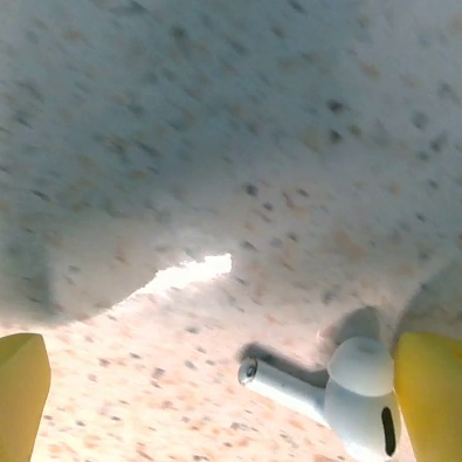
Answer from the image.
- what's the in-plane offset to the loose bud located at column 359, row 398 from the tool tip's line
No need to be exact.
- right 3 centimeters, down 1 centimeter
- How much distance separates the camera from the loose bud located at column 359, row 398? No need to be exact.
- 9 centimeters
